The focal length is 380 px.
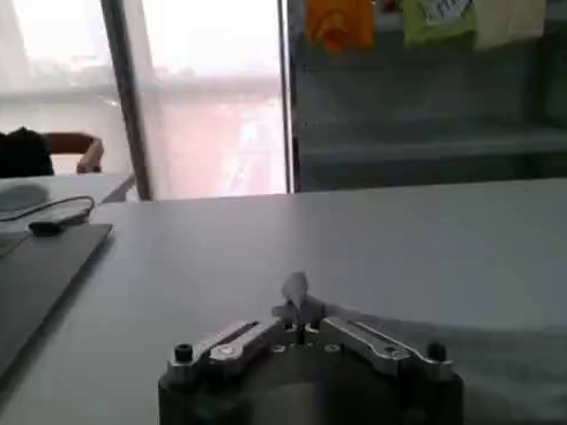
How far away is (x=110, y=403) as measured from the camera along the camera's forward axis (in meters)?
0.250

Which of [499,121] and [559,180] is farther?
[499,121]

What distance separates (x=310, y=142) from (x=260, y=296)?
95.6cm

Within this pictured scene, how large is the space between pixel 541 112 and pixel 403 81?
0.514 metres

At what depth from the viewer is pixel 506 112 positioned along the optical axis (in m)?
1.482

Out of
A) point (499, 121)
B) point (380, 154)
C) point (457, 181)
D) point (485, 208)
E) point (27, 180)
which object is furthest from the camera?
point (457, 181)

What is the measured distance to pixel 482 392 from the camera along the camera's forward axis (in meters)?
0.244

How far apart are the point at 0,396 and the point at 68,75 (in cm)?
172.5

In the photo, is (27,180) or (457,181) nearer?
(27,180)

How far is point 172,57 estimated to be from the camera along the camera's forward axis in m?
1.598

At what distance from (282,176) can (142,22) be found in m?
0.864

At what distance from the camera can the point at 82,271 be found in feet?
1.370

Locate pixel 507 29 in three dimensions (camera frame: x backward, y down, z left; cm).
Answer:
(-103.8, -49.2, -60.3)

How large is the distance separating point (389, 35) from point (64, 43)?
135.6 cm

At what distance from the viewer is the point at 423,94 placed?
1.452m

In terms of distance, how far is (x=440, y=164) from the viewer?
152.3 centimetres

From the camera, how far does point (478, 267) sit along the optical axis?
38.9 centimetres

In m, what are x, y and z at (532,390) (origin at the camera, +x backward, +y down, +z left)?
(-0.244, 0.114, -0.159)

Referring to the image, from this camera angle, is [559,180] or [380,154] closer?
[559,180]

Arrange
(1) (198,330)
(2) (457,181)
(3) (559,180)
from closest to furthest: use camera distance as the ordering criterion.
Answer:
(1) (198,330) → (3) (559,180) → (2) (457,181)

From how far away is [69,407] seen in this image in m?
0.248

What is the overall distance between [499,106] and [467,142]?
46.3cm

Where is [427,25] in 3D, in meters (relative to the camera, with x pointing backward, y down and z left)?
(-1.024, -0.496, -0.384)
